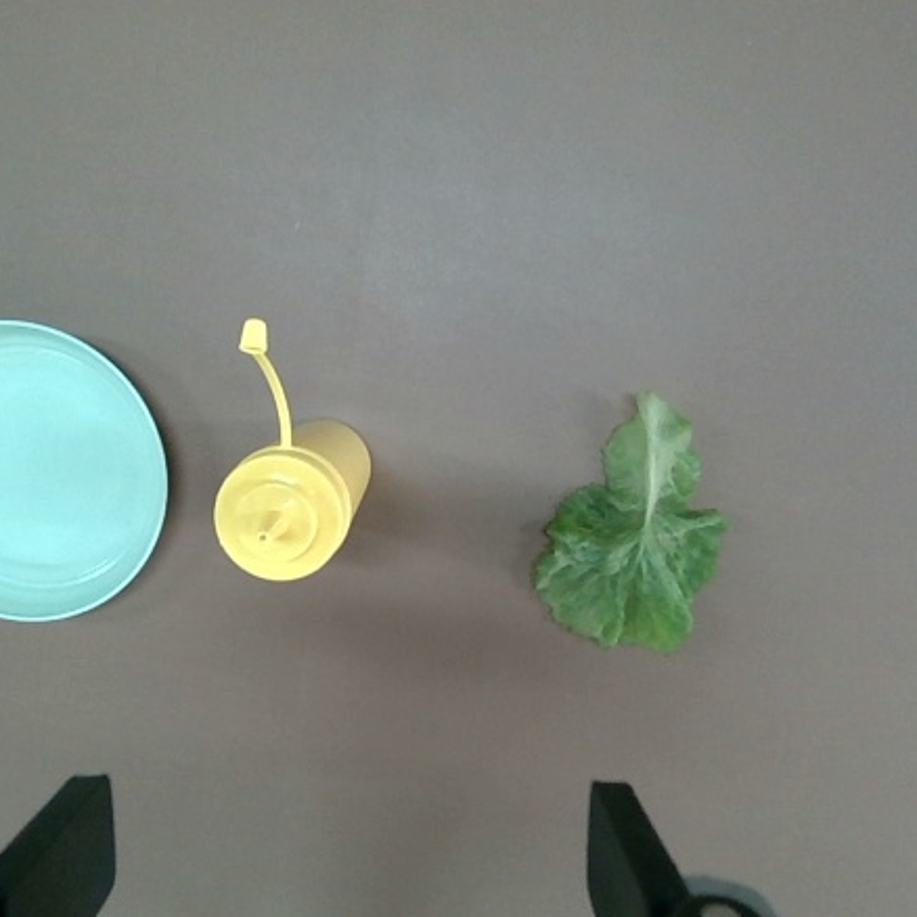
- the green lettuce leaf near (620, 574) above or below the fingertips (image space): above
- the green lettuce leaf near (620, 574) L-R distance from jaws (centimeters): right by 15.2
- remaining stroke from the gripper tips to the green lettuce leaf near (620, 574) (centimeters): 37.0
